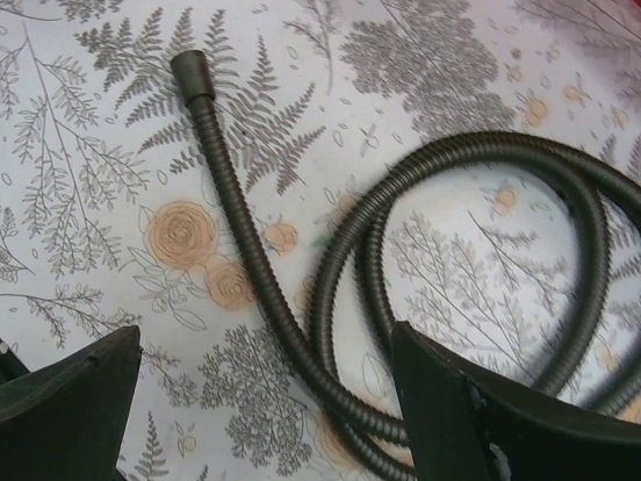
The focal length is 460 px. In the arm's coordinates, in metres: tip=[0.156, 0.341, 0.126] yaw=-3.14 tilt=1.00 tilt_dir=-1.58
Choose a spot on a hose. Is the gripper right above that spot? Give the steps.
Hose: at (575, 174)
Going straight down, the gripper lands at: (265, 336)
Offset right in the image: about 0.176 m
Offset up in the image: about 0.091 m
Image right, in the arm's axes = (cos(yaw), sin(yaw)) = (cos(-3.14), sin(-3.14)) = (-1.000, -0.002)
Image up, in the arm's axes = (-sin(yaw), cos(yaw)) = (0.002, -1.000)
Move = offset right * image right + offset up * image up = 0.176 * (-1.000, -0.002) + 0.091 * (0.002, -1.000) = (-0.176, -0.091) m
New position = tip + move = (0.156, 0.341) + (-0.176, -0.091) = (-0.020, 0.250) m
Length of the move = sqrt((-0.176)^2 + (-0.091)^2) = 0.198 m
Lined up (within 0.02 m)? 0.198 >= 0.02, so no
